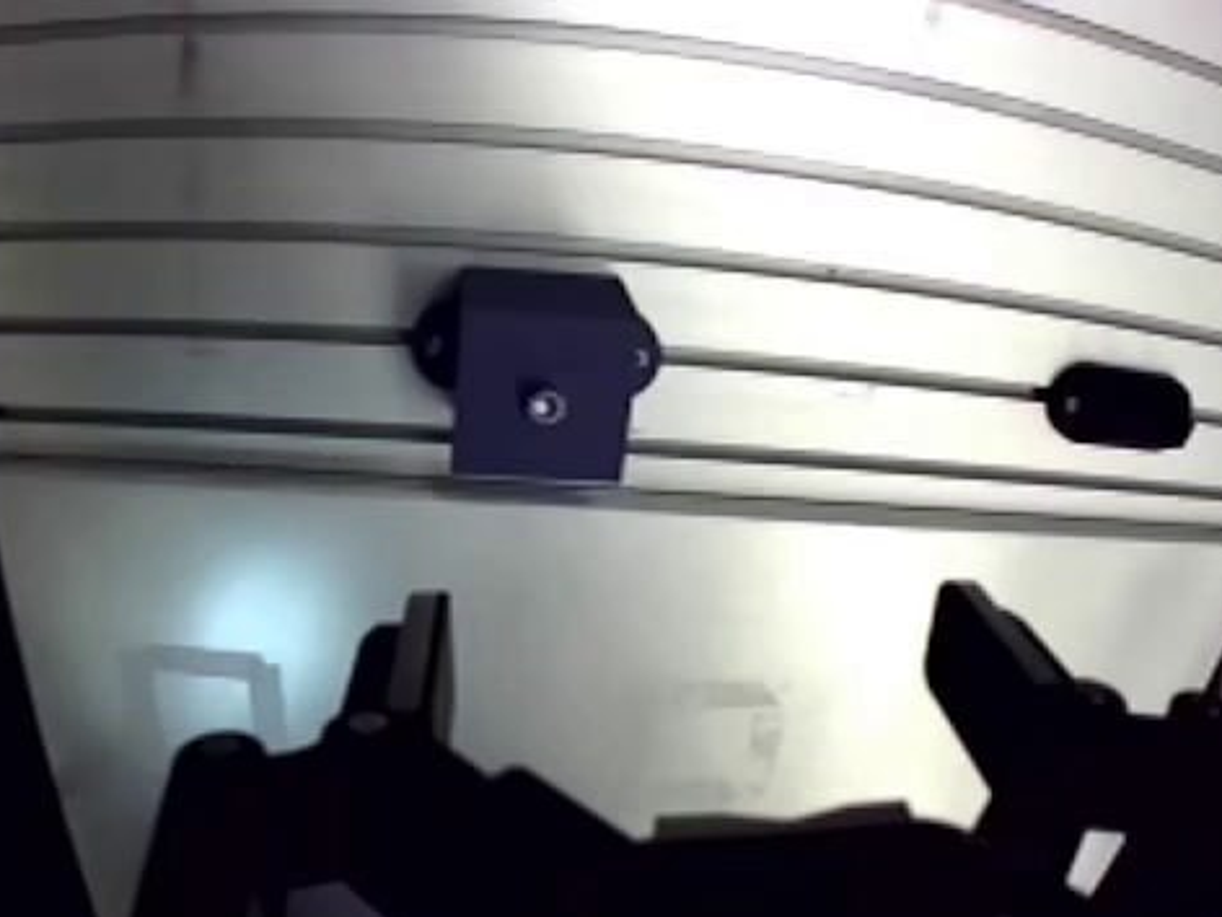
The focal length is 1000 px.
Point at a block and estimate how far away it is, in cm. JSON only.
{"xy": [544, 379], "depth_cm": 41.0}
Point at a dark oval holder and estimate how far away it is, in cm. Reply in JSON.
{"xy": [1119, 405], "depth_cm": 47.2}
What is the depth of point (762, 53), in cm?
41.5
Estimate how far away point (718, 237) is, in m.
0.450
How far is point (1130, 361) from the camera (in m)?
0.481
